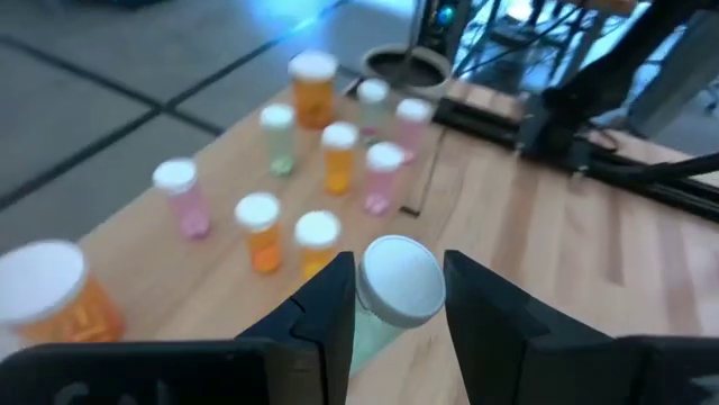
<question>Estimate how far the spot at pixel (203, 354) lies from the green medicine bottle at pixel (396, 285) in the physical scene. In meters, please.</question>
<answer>About 0.066 meters.</answer>
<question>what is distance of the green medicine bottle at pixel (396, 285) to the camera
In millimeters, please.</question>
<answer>About 97 millimeters.</answer>
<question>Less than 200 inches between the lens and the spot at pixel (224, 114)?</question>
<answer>Yep.</answer>
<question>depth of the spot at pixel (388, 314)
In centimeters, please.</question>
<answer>About 9.4 centimeters.</answer>
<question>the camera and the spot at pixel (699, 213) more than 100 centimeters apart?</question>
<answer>Nope.</answer>
